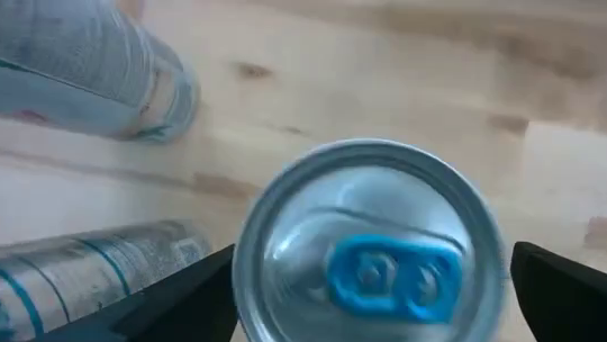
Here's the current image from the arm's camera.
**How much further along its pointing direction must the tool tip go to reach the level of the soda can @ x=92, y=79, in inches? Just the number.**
1.5

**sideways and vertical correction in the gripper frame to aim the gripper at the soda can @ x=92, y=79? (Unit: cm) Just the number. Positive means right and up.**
-10.1, 5.1

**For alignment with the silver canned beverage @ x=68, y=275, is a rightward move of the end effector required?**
No

